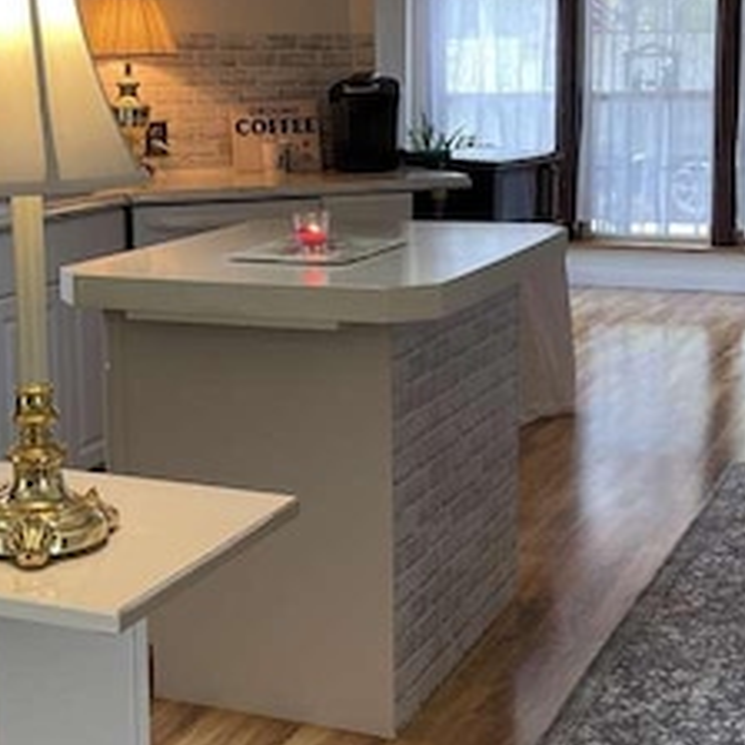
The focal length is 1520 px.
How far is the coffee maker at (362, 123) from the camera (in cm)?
564.5
